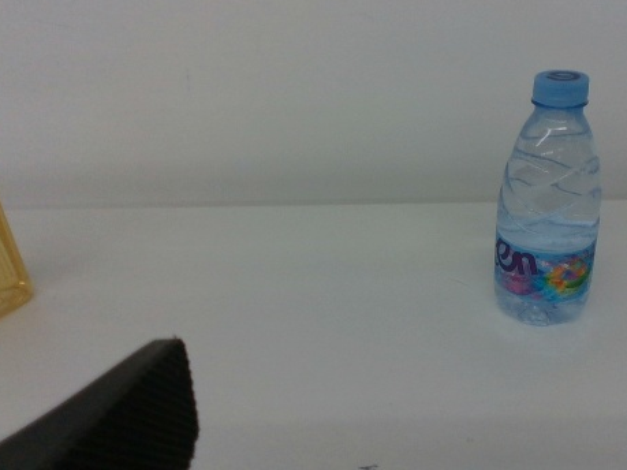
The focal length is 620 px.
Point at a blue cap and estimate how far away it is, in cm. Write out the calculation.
Position in the image: (562, 85)
Edge pixels: (534, 88), (588, 88)
Span in the image = 588 − 534 = 54 px
True span ≈ 3.0 cm
Distance = focal length × true span / span in the image = 620 × 3.0 / 54 = 34.4 cm
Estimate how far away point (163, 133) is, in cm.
62.7
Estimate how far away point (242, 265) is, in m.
0.512
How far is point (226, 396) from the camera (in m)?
0.375
